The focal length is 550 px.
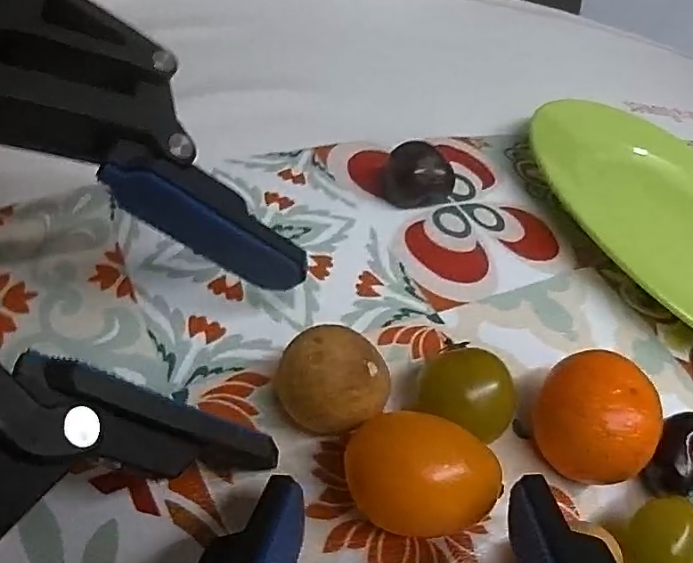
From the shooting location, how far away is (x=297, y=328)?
0.551ft

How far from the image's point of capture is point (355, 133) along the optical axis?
10.14 inches

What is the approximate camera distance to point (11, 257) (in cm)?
16.2

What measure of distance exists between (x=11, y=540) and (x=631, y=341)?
22.2cm

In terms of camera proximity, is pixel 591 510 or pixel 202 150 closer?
pixel 591 510

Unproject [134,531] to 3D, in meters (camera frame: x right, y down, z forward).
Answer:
(-0.052, 0.057, 0.114)

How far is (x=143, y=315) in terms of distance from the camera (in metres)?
0.158

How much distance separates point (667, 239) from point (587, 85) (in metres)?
0.221

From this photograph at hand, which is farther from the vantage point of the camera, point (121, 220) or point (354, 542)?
point (121, 220)

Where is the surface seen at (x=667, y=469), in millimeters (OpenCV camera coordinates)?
(98, 56, 140)

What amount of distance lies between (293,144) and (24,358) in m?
0.170

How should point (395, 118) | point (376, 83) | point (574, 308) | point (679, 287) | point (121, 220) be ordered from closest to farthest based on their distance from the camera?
point (121, 220) → point (574, 308) → point (679, 287) → point (395, 118) → point (376, 83)

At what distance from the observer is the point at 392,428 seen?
4.79 inches

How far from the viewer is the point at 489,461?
0.119 m

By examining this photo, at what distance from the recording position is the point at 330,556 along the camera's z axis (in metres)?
0.120

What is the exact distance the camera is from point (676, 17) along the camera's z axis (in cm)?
140.7

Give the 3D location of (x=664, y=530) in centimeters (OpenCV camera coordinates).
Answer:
(8.4, 6.5, 11.8)

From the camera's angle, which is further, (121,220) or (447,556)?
(121,220)

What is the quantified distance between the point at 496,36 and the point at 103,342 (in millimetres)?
426

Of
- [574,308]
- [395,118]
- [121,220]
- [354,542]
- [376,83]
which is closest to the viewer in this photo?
[354,542]

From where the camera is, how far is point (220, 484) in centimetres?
12.7

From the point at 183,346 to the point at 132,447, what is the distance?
58 millimetres

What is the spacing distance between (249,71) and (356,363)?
0.209m
